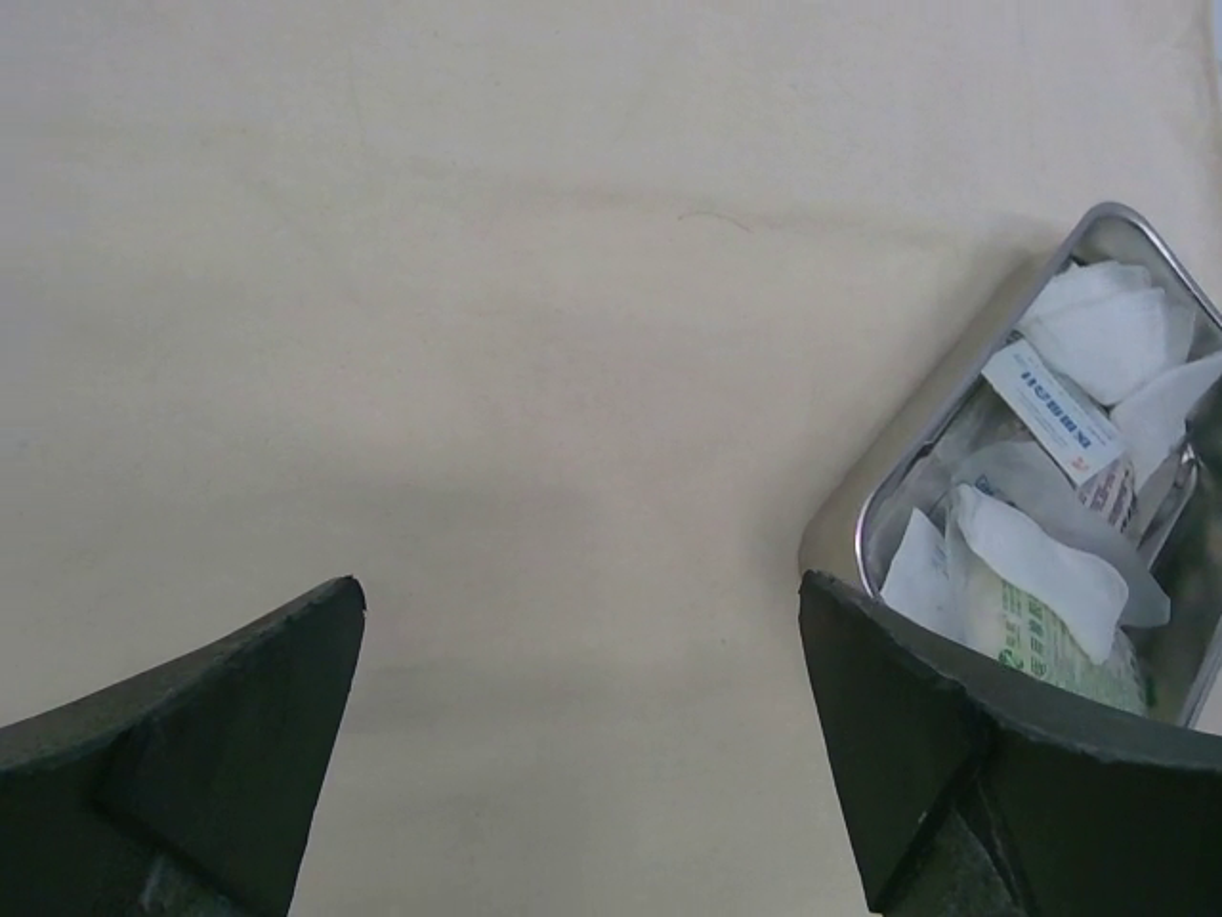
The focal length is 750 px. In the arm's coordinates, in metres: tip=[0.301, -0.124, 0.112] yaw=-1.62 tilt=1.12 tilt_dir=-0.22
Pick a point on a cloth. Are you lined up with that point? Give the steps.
Cloth: pixel (510, 314)
Spot straight below the gripper: (492, 611)
Error right in the picture ≈ 0.001 m
Error up in the picture ≈ 0.102 m
Picture right, in the arm's axes = (cos(yaw), sin(yaw)) = (cos(-1.62), sin(-1.62)) = (-0.049, -0.999)
Picture up, in the arm's axes = (-sin(yaw), cos(yaw)) = (0.999, -0.049)
Move = error right · picture right + error up · picture up = 0.001 · (-0.049, -0.999) + 0.102 · (0.999, -0.049) = (0.102, -0.006) m
Goal = tip + move = (0.301, -0.124) + (0.102, -0.006) = (0.403, -0.130) m
Length of the move = √(0.102² + (-0.006)²) = 0.102 m
Lined up (within 0.02 m)? 0.102 ≥ 0.02, so no
